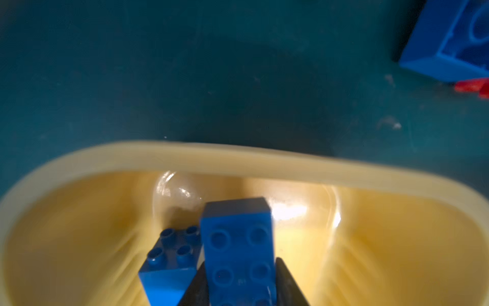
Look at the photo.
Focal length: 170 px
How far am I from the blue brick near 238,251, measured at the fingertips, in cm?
Around 2.7cm, I'd say.
